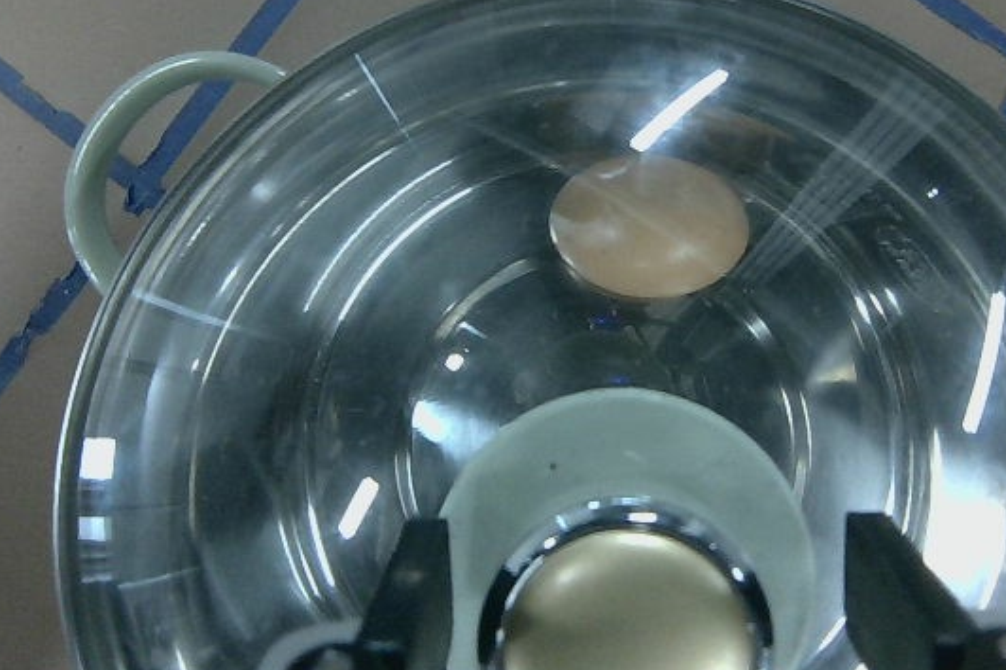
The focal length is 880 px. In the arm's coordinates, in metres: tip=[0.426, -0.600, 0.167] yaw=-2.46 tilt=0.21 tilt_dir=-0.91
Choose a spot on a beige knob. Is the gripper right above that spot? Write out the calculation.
Beige knob: pixel (626, 610)
Spot straight below the gripper: (643, 553)
Offset right in the picture: about -0.005 m
Offset up in the picture: about -0.001 m
Picture right, in the arm's axes = (cos(yaw), sin(yaw)) = (cos(-2.46), sin(-2.46)) = (-0.777, -0.630)
Picture up, in the arm's axes = (-sin(yaw), cos(yaw)) = (0.630, -0.777)
Move = offset right * picture right + offset up * picture up = -0.005 * (-0.777, -0.630) + (-0.001) * (0.630, -0.777) = (0.003, 0.004) m
Target = tip + move = (0.426, -0.600) + (0.003, 0.004) = (0.429, -0.596) m
Distance to move = sqrt(0.003^2 + 0.004^2) = 0.005 m
Lined up (within 0.02 m)? 0.005 < 0.02, so yes
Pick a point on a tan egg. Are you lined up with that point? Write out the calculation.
Tan egg: pixel (647, 226)
Spot straight below the gripper: (643, 553)
Offset right in the picture: about 0.008 m
Offset up in the picture: about 0.069 m
Picture right, in the arm's axes = (cos(yaw), sin(yaw)) = (cos(-2.46), sin(-2.46)) = (-0.777, -0.630)
Picture up, in the arm's axes = (-sin(yaw), cos(yaw)) = (0.630, -0.777)
Move = offset right * picture right + offset up * picture up = 0.008 * (-0.777, -0.630) + 0.069 * (0.630, -0.777) = (0.037, -0.059) m
Target = tip + move = (0.426, -0.600) + (0.037, -0.059) = (0.463, -0.659) m
Distance to move = sqrt(0.037^2 + (-0.059)^2) = 0.070 m
Lined up (within 0.02 m)? 0.070 >= 0.02, so no
